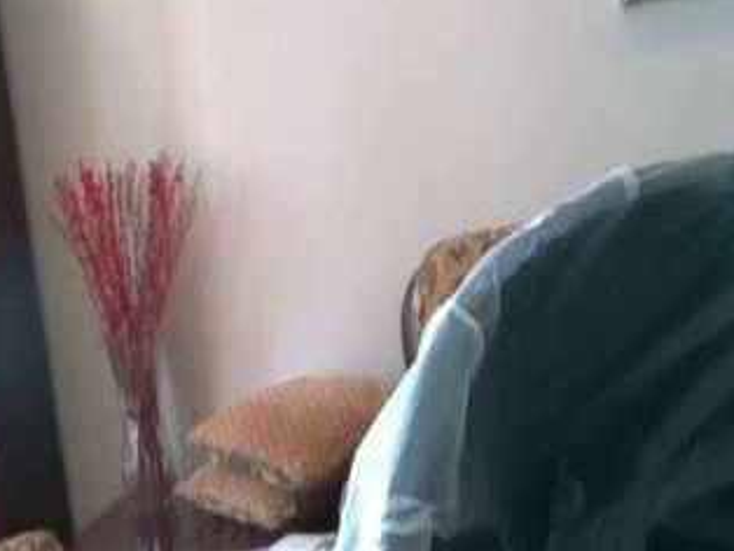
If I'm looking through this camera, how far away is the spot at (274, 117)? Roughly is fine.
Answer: 222 centimeters
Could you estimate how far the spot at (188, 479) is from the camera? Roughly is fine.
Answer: 195 centimeters
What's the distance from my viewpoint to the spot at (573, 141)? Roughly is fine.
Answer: 217 centimeters
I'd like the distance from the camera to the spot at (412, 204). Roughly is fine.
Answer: 220 centimeters
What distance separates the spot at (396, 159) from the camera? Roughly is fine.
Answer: 220 centimeters
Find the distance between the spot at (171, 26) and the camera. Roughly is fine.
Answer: 224 centimeters
